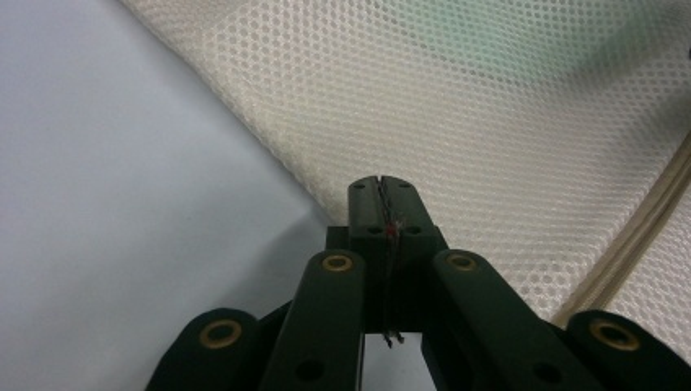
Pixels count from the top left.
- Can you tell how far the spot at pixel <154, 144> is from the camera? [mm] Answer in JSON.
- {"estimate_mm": 131}
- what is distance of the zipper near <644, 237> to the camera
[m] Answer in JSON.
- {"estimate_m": 0.138}
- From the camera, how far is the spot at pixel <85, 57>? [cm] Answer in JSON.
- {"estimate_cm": 14.3}
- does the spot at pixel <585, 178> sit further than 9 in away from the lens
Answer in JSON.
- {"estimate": false}
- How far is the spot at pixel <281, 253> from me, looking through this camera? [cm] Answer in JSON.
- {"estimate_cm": 12.1}
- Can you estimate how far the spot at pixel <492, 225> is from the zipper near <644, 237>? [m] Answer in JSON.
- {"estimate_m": 0.063}
